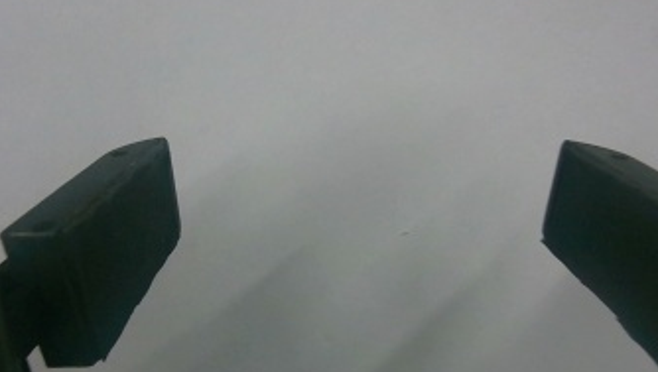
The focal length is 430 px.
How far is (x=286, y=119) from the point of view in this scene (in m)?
0.154

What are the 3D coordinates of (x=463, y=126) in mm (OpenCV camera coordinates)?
(49, -21, 154)

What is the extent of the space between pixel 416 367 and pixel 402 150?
70mm

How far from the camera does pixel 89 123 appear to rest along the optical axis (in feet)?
0.497

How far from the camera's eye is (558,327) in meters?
0.118

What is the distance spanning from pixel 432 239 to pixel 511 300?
28 millimetres

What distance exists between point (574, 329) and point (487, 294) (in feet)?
0.080

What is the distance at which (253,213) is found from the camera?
0.444ft

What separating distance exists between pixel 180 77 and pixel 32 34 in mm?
68

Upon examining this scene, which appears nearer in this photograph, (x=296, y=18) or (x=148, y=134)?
(x=148, y=134)

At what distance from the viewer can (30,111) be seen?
6.05 inches

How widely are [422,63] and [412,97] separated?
19 millimetres

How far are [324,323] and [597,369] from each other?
0.074m

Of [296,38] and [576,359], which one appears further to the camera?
[296,38]

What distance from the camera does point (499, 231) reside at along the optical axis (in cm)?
13.3

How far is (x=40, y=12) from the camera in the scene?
18.2cm

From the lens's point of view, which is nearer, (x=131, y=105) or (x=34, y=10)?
(x=131, y=105)

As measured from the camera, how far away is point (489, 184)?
0.464 feet

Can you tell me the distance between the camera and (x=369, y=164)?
145 millimetres

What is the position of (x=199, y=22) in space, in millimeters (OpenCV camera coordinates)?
(-55, -69, 181)

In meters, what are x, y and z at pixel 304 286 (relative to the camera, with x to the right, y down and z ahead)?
(-0.007, 0.029, 0.124)

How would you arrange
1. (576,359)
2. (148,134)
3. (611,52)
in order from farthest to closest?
(611,52) → (148,134) → (576,359)

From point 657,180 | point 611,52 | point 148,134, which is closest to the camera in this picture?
point 657,180
